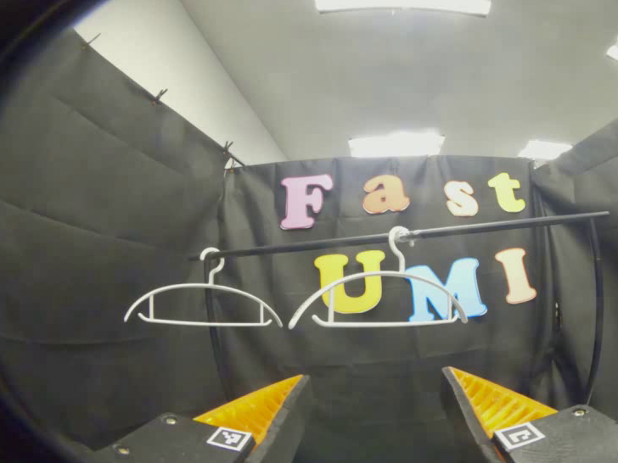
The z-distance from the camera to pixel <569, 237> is 0.87 metres.
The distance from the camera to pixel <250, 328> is 1.21 metres.
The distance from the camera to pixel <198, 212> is 1.32 metres.
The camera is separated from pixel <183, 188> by 1.25 metres.
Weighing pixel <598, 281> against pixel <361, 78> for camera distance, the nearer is pixel <598, 281>.
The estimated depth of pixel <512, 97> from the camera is 1.79 metres.
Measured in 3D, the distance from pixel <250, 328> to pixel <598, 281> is 1.35 metres.
